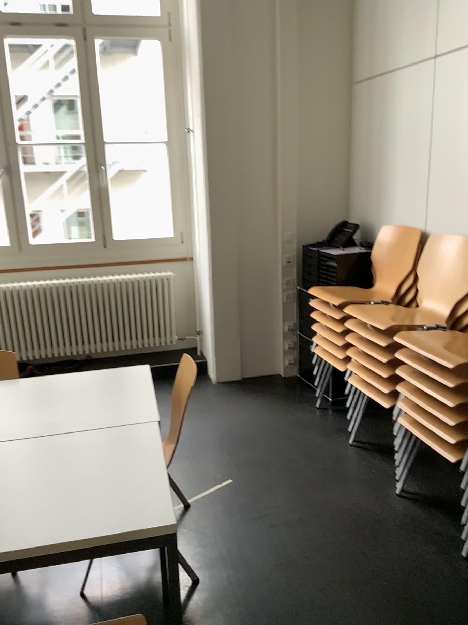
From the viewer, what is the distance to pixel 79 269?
4320mm

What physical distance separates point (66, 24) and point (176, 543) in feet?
11.5

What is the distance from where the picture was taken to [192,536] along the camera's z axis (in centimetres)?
245

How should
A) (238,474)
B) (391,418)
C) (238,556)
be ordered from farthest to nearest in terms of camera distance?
(391,418) > (238,474) > (238,556)

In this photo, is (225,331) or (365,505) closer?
(365,505)

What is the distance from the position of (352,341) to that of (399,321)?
0.41 meters

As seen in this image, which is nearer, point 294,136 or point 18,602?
point 18,602

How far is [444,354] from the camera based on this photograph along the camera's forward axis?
7.33 feet

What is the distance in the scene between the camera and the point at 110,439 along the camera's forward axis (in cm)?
185

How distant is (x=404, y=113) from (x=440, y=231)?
0.80 m

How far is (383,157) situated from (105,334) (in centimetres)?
247

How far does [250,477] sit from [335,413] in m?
0.99

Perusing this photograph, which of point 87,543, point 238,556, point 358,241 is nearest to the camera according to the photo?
point 87,543

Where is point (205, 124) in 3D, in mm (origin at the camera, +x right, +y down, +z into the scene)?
(-205, -1325, 3812)

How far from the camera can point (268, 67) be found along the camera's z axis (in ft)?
12.4

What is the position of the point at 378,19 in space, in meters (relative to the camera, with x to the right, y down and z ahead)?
(0.94, -1.90, 3.51)

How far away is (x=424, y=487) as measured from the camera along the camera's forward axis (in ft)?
9.02

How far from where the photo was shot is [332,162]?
4.04 metres

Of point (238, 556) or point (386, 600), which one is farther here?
point (238, 556)

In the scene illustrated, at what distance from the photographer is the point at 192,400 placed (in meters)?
3.91

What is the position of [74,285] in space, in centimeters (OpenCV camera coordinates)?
(-123, -21, 420)

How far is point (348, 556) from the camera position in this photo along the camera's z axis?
230 centimetres

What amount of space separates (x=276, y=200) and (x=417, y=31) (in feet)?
4.63
